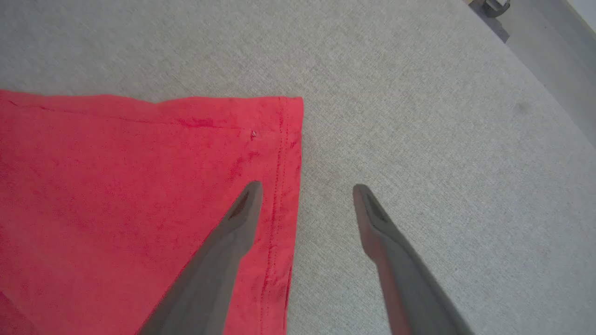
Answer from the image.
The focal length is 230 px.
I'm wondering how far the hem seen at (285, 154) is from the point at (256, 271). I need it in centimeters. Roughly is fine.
Approximately 9 centimeters.
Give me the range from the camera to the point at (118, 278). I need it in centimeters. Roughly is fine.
Approximately 15 centimeters.
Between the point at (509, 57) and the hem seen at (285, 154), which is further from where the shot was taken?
The point at (509, 57).
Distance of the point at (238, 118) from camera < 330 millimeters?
Yep.
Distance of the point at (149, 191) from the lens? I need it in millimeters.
Approximately 157 millimeters.
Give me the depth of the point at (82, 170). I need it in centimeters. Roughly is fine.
Approximately 15 centimeters.
